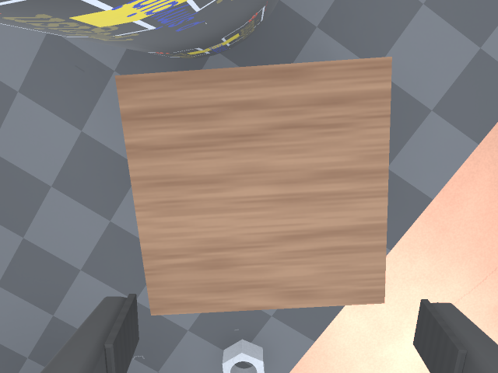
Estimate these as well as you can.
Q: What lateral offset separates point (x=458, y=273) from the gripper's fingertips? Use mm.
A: right 75 millimetres
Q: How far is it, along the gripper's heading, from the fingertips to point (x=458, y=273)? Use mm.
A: 53 millimetres
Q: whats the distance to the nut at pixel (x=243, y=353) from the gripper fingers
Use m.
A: 0.066 metres
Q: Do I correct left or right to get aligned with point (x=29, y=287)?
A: left
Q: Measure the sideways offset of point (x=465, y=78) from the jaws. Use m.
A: right 0.066 metres
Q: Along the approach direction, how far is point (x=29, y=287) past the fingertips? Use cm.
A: 5.6 centimetres
